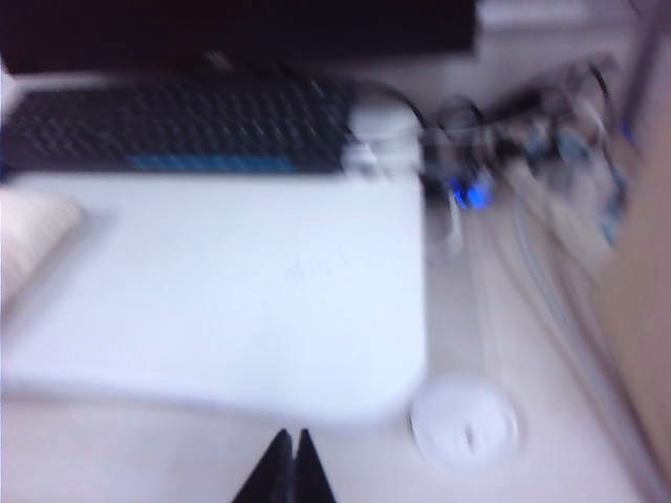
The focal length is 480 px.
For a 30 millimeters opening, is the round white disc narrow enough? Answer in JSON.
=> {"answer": false}
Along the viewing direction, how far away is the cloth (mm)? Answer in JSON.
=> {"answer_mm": 395}
